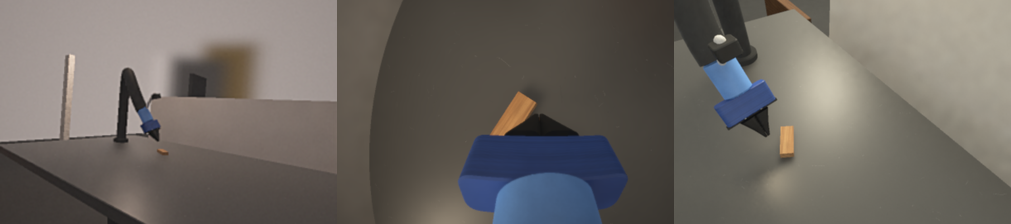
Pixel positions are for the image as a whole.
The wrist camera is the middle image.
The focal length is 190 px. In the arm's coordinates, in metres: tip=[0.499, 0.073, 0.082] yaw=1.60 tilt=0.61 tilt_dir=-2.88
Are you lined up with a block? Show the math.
Block: at (514, 114)
Spot straight below the gripper: (543, 120)
Error right in the image ≈ -0.037 m
Error up in the image ≈ 0.007 m
Image right, in the arm's axes = (cos(yaw), sin(yaw)) = (cos(1.60), sin(1.60)) = (-0.029, 1.000)
Image up, in the arm's axes = (-sin(yaw), cos(yaw)) = (-1.000, -0.029)
Move = error right × image right + error up × image up = -0.037 × (-0.029, 1.000) + 0.007 × (-1.000, -0.029) = (-0.006, -0.037) m
Target = tip + move = (0.499, 0.073) + (-0.006, -0.037) = (0.493, 0.036) m
Distance to move = √((-0.006)² + (-0.037)²) = 0.037 m
Lined up (within 0.02 m)? 0.037 ≥ 0.02, so no
